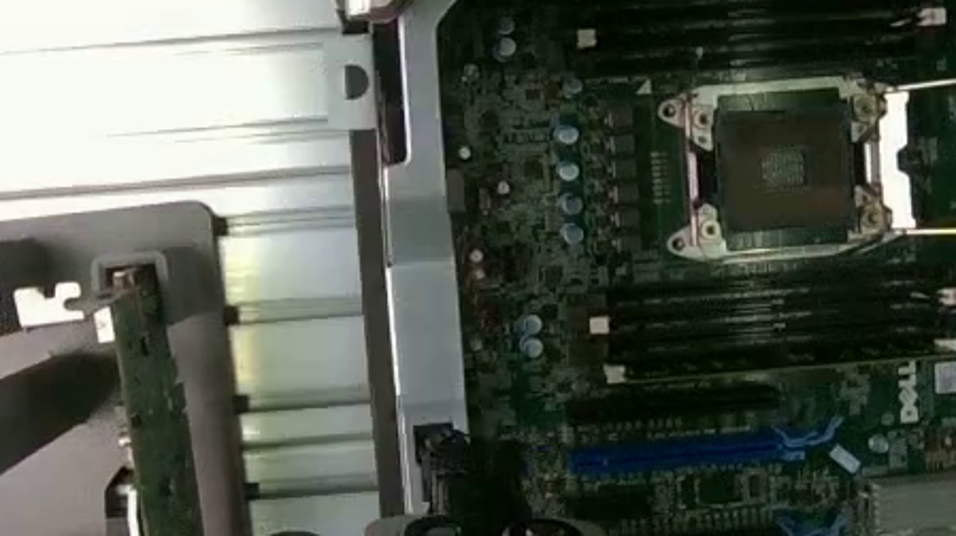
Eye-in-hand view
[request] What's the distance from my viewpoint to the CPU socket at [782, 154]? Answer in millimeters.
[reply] 353 mm
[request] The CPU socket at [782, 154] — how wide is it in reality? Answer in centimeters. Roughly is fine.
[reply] 8 cm
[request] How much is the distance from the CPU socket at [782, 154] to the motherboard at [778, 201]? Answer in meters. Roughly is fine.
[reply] 0.02 m
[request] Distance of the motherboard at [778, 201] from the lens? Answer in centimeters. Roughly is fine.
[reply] 35 cm
